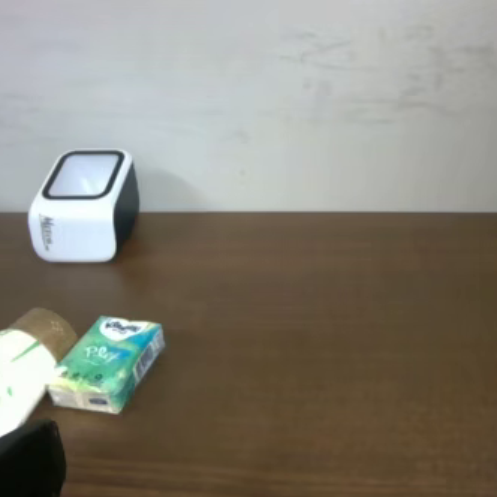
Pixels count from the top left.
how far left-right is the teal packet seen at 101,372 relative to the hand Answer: 13.3 cm to the left to line up with the teal packet seen at 101,372.
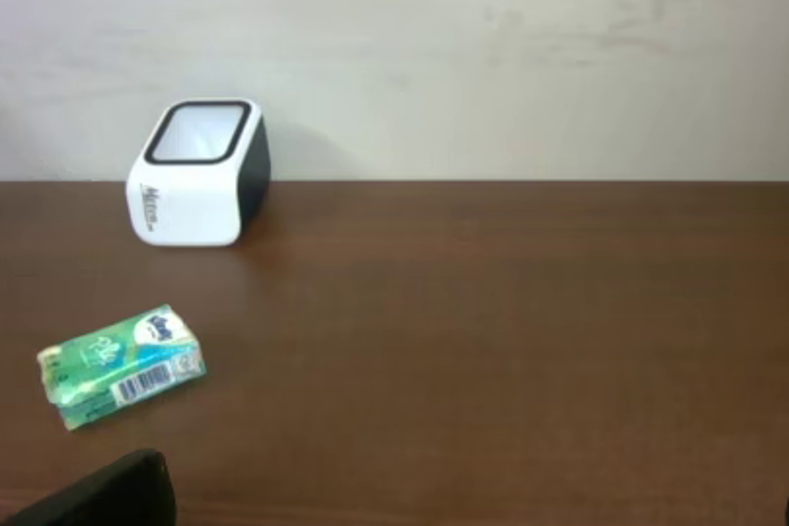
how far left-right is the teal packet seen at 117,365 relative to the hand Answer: 19.8 cm to the left to line up with the teal packet seen at 117,365.
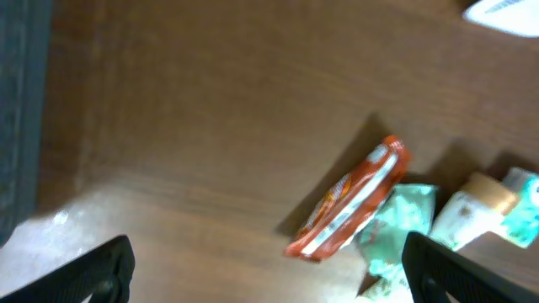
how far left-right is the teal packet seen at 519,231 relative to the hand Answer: 28.1 cm to the right to line up with the teal packet seen at 519,231.
